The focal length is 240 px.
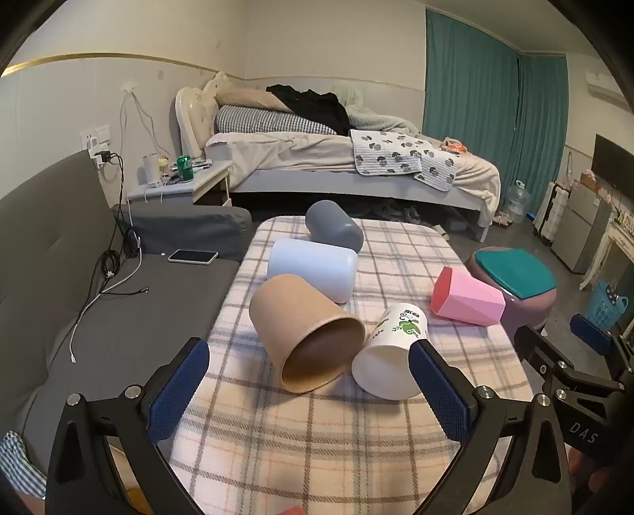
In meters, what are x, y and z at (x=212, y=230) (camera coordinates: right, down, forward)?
(-0.298, -0.128, 0.725)

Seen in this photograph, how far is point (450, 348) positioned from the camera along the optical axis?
249 millimetres

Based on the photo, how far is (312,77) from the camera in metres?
2.061

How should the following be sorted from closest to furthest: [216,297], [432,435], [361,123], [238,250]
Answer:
[432,435] → [216,297] → [238,250] → [361,123]

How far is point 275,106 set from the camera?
4.393 ft

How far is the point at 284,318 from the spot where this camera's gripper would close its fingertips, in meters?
0.059

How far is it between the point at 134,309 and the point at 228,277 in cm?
29.6

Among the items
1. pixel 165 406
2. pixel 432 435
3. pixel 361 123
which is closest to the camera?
pixel 165 406

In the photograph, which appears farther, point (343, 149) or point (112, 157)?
point (343, 149)

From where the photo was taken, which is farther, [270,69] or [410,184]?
[270,69]

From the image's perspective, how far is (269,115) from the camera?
133.9cm

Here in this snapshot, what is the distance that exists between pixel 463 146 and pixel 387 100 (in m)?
1.299

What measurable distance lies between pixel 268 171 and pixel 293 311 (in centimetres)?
130.8

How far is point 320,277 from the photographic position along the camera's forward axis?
283mm

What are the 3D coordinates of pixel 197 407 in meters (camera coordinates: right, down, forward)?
(-0.105, 0.130, 0.190)

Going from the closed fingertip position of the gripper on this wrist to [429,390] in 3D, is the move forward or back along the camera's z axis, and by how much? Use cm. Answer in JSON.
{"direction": "back", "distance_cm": 5.0}

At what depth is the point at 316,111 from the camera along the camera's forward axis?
4.355 feet

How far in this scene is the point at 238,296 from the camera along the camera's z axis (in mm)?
321

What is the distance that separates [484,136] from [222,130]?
3.181 metres

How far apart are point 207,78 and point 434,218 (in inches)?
82.20

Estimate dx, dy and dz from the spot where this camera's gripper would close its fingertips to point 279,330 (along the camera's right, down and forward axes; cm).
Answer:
(-2.0, 1.0, 4.9)

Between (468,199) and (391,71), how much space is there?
6.176 ft

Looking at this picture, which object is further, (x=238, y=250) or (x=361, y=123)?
(x=361, y=123)

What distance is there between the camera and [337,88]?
1.565 m

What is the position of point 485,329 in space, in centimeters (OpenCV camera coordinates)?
(24.8, 8.1, 26.7)

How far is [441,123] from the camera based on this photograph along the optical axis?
226.4 cm

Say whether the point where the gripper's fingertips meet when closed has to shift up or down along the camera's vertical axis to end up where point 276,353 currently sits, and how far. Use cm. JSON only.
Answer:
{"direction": "down", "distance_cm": 2.6}
